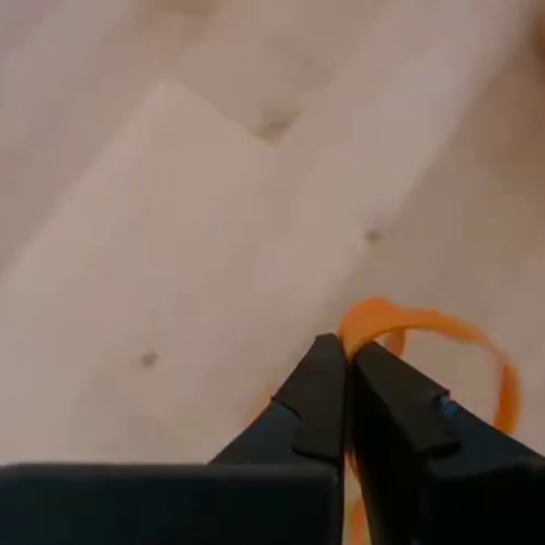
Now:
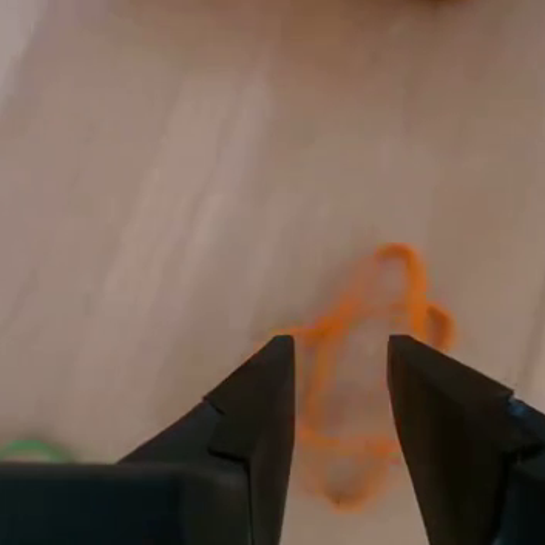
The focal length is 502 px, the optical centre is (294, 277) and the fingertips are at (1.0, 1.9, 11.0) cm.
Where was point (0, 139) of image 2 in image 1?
[387, 241]
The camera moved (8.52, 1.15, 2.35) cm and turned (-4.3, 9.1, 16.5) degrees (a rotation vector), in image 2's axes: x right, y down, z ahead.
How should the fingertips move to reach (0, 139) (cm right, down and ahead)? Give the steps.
Match in image 1: (387, 241)
Lens distortion: small
Without the rotation = (387, 241) rotated by (4.3, -9.1, -16.5) degrees = (288, 191)
Disparity in x = 288 − 0 = 288 px
Pixels from centre = 288 − 294 = -6 px
Depth = (focal length × move right − pixels from centre × move ahead) ÷ disparity = (502 × 8.52 − (-6) × 2.35) ÷ 288 = (4277.04 − (-14.1)) ÷ 288 = 4291.14 ÷ 288 = 14.9 cm
Right of the camera = (x − centre x) × depth ÷ focal length = (0 − 294) × 14.9 ÷ 502 = -8.7 cm
Down from the camera = (y − centre y) × depth ÷ focal length = (139 − 277) × 14.9 ÷ 502 = -4.1 cm
From the fingertips = (right, down, depth) − fingertips = (-8.7, -4.1, 14.9) − (1.0, 1.9, 11.0) = (-9.7, -6.0, 3.9) cm
Between the fingers? no
